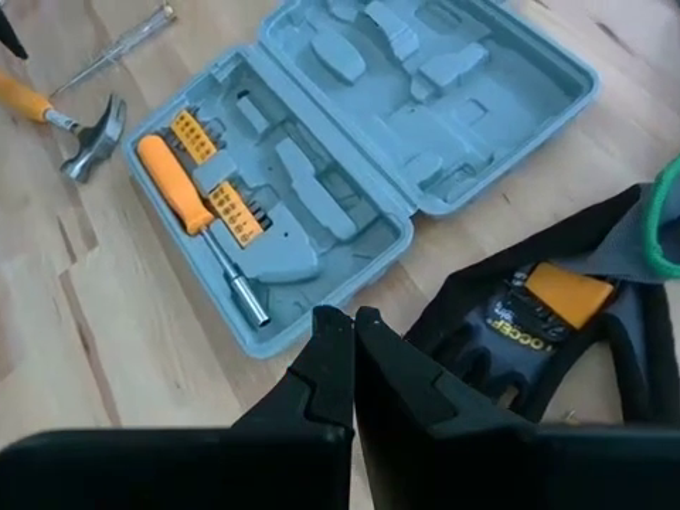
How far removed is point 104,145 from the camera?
1.184 ft

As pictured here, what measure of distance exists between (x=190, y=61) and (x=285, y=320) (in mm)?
237

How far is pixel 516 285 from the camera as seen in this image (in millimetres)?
256

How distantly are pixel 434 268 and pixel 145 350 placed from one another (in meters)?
0.198

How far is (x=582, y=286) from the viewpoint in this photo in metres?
0.246

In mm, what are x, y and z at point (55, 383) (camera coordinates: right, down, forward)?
(-203, 91, 312)

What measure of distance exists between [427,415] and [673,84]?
0.987 feet

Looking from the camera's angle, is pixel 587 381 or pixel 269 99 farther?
pixel 269 99

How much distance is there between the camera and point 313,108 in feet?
0.973

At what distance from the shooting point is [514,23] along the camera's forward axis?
0.909 ft

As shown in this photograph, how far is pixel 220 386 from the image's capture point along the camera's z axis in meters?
0.283

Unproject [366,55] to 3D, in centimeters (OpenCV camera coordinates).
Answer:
(1.7, -13.4, 31.0)

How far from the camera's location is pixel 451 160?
10.82 inches

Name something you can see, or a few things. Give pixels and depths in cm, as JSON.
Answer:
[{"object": "orange screwdriver", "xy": [170, 176], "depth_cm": 30.5}, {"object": "tool case", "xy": [381, 156], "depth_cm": 27.6}, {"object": "black gloves", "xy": [550, 312], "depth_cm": 24.8}]

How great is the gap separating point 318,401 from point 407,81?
0.273m

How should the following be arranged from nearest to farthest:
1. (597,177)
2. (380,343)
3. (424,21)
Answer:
(380,343), (597,177), (424,21)

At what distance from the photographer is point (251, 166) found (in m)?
0.308

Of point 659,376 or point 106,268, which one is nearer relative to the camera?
point 659,376
